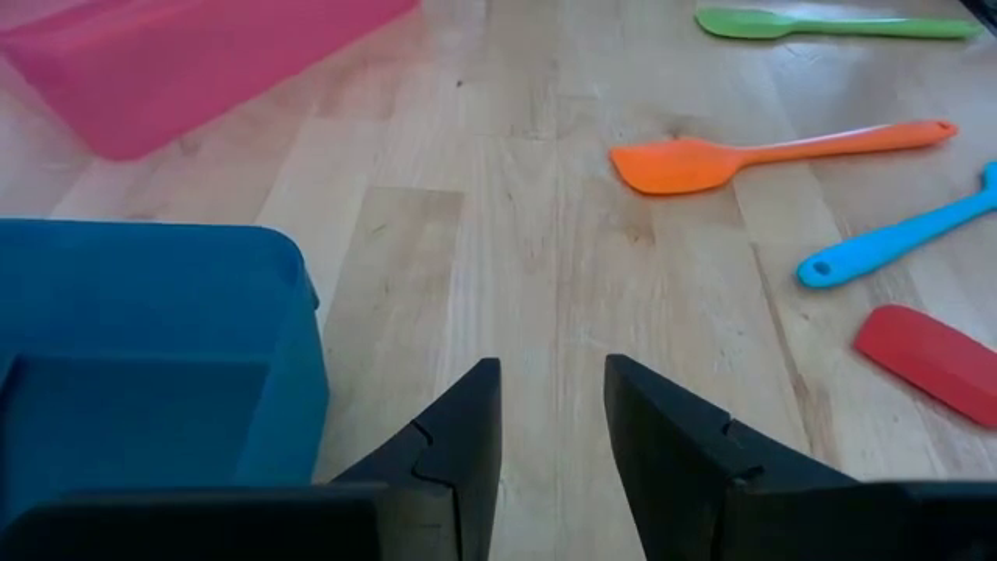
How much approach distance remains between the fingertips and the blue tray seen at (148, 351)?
7.3 cm
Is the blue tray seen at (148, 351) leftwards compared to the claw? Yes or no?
Yes
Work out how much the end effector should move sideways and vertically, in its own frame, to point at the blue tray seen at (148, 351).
Left 14.5 cm, down 3.3 cm
